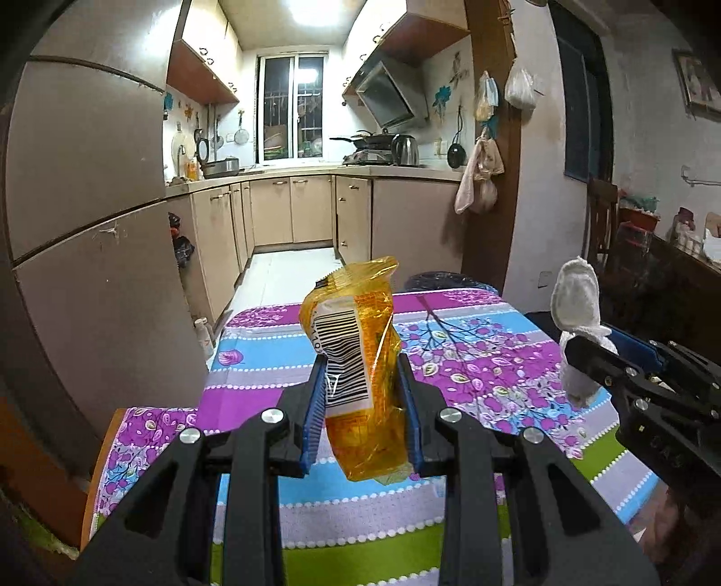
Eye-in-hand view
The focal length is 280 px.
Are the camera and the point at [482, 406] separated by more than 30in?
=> no
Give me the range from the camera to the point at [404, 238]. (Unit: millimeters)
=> ~1302mm
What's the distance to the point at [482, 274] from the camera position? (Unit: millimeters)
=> ~1309mm
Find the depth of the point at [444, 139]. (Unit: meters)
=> ~1.443m
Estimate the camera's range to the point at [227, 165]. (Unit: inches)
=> ~82.7in
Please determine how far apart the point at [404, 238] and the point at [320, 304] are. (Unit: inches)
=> ~48.5in
